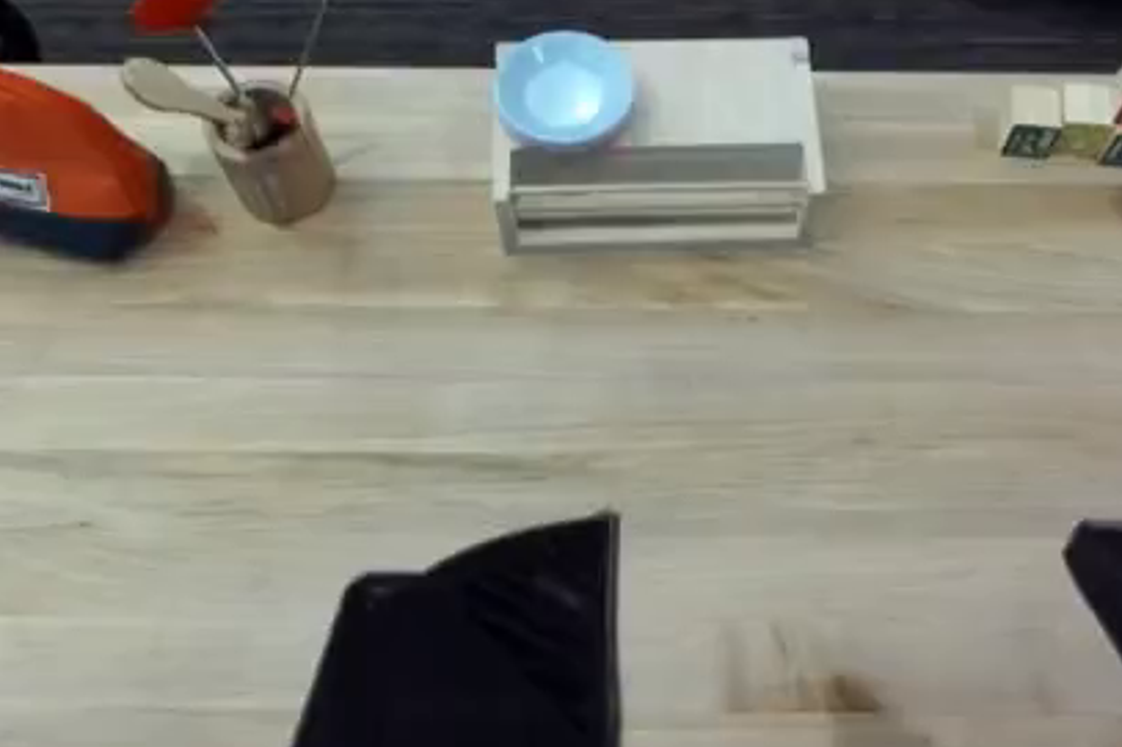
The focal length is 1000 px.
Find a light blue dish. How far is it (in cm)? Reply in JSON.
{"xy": [566, 86], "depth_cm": 57.0}
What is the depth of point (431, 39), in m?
1.516
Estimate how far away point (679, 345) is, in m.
0.579
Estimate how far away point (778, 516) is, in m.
0.538
